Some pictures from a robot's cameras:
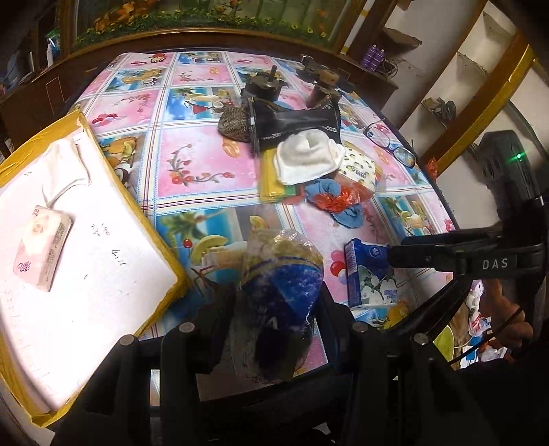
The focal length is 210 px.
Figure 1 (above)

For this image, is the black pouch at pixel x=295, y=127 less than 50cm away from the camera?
Yes

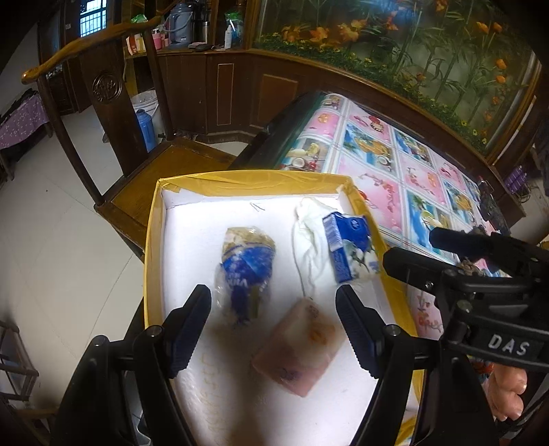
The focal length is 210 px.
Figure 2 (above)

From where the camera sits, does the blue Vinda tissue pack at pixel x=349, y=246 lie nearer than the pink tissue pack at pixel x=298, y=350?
No

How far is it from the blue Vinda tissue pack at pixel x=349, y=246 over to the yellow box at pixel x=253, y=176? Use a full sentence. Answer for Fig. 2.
Measured in 3D, the distance from the blue Vinda tissue pack at pixel x=349, y=246 to the yellow box at pixel x=253, y=176 is 12.6cm.

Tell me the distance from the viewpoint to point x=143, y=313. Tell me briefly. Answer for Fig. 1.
From the lens, point x=143, y=313 is about 14.2cm away.

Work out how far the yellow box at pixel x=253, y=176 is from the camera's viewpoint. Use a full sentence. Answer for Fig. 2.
From where the picture was taken, the yellow box at pixel x=253, y=176 is about 22.6cm away.

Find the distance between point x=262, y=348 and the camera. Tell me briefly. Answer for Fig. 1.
The distance from the camera to point x=262, y=348 is 9.8cm.

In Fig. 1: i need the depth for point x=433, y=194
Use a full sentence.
Seen from the camera, point x=433, y=194 lies at a depth of 36.6cm.

